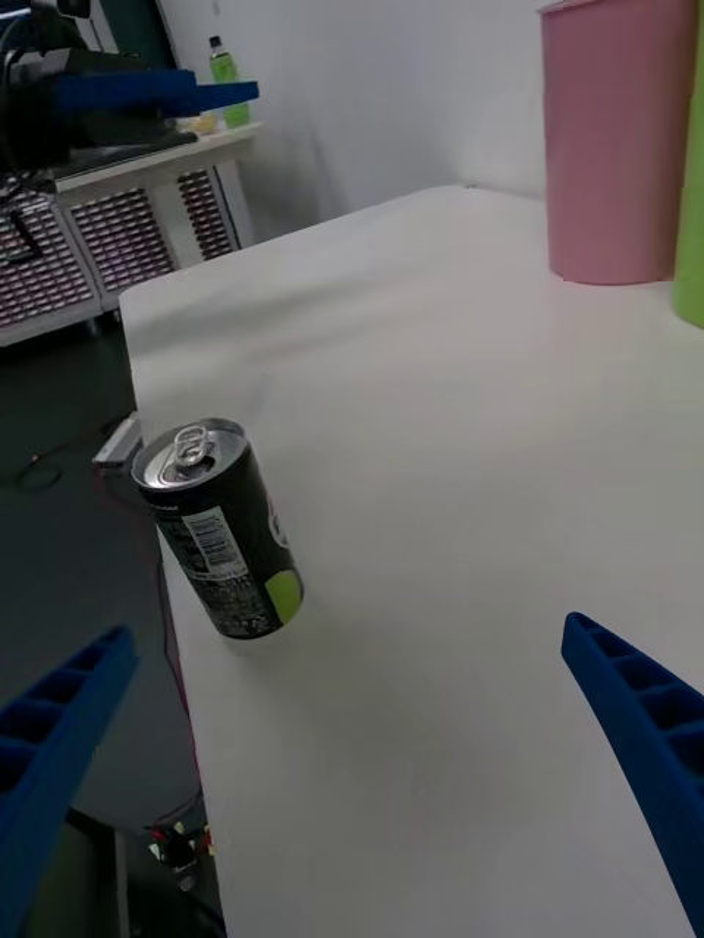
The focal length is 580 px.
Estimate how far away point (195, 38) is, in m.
2.376
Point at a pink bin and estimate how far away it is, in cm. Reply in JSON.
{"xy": [616, 95], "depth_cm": 45.2}
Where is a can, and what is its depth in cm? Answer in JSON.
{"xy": [209, 493], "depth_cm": 23.8}
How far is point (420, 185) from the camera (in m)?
1.146
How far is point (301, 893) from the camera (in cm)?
19.9
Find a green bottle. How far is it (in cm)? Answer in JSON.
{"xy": [223, 66], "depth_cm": 152.1}
